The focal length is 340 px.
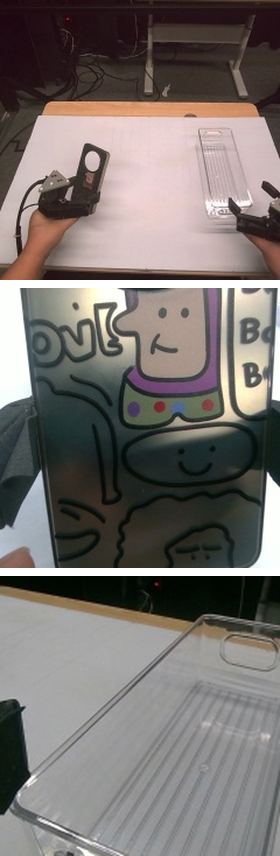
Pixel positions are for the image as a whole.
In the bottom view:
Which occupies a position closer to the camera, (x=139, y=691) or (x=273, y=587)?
(x=139, y=691)

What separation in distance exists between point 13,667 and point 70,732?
0.468 feet

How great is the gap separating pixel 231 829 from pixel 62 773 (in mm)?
112

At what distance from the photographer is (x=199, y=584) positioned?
1745 mm

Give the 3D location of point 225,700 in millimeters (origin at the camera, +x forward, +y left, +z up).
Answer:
(325, -84, 16)

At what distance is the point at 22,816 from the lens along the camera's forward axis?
0.456 ft

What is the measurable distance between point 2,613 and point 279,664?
42.6cm

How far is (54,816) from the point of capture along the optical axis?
0.175 metres

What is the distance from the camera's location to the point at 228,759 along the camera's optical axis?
0.259 metres

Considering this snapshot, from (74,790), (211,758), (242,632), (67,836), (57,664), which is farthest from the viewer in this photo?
(57,664)

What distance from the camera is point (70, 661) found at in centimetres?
39.5

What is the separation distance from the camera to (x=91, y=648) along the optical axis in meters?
0.422

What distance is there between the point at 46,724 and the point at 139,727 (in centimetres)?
9.9

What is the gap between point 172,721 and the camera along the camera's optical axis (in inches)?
11.73

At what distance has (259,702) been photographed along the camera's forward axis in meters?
0.319

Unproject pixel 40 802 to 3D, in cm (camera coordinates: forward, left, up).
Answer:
(16.0, 4.6, -4.0)

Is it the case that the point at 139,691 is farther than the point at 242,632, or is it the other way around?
the point at 242,632

